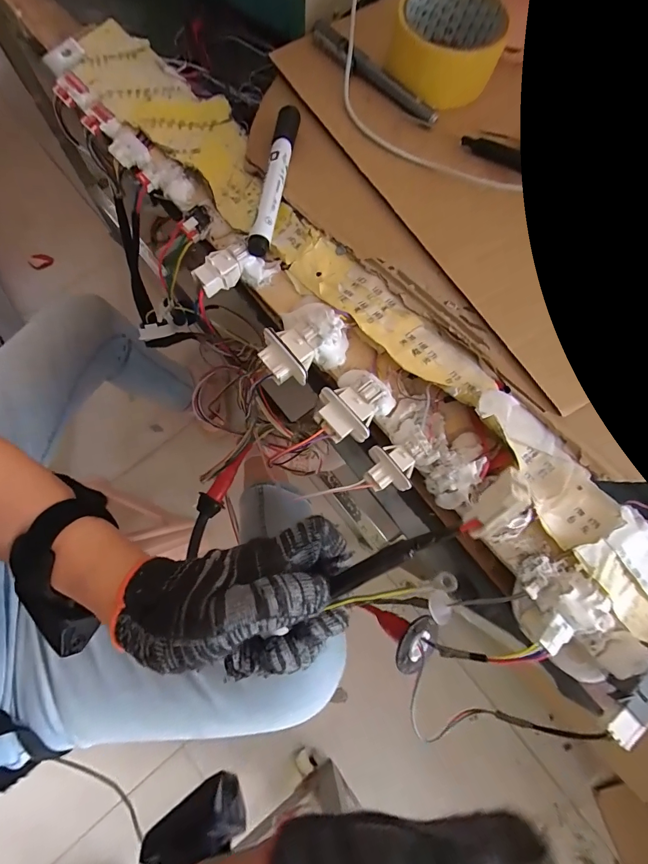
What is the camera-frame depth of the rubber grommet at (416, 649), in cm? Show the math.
Edge pixels: (433, 619), (399, 671)
True span across the line of sight ~ 4.1 cm
Span in the image = sqrt((433 - 399)**2 + (671 - 619)**2) = 62 px
Focal length ~ 380 px
Depth = focal length * true span / span in the image = 380 * 4.1 / 62 = 25.1 cm
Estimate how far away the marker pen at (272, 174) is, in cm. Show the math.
Edge pixels: (292, 105), (255, 257)
True span across the line of sight ~ 11.7 cm
Span in the image = sqrt((292 - 255)**2 + (257 - 105)**2) = 156 px
Depth = focal length * true span / span in the image = 380 * 11.7 / 156 = 28.5 cm
